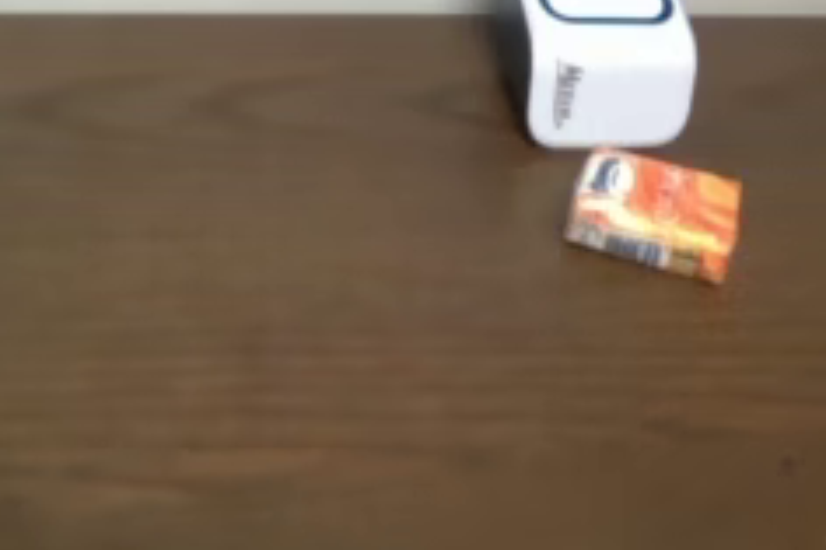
(1) In a right-to-left scan of the image, is the small orange packet at (x=652, y=211) met after or before the midpoint?
a. after b. before
Solution: b
(2) If a pan meant to centre the small orange packet at (x=652, y=211) went the right way but far too far, which edge of the view would the small orange packet at (x=652, y=211) drift toward, right or left?
a. right b. left
Solution: b
